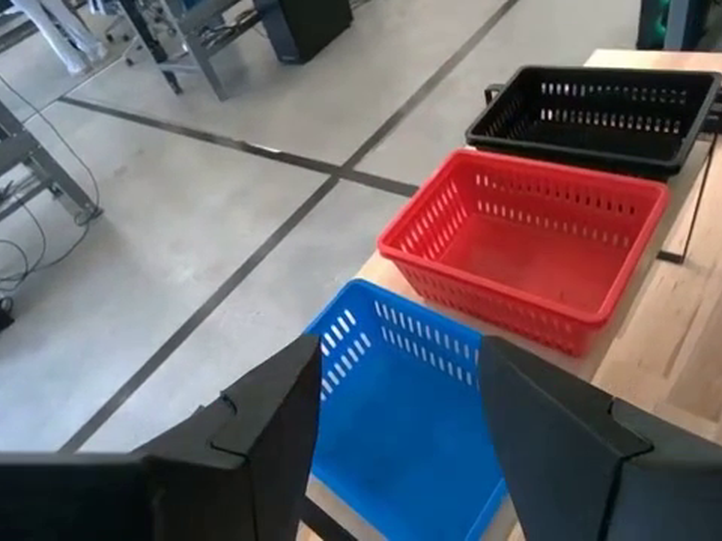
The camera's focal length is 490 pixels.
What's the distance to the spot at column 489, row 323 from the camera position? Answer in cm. 34.8 cm
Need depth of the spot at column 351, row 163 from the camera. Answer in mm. 2404 mm
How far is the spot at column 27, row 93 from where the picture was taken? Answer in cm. 424.2 cm
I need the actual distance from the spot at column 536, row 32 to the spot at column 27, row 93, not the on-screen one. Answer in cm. 418.6 cm
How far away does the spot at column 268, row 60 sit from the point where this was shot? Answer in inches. 143.2 in
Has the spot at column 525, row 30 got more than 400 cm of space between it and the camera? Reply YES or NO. NO
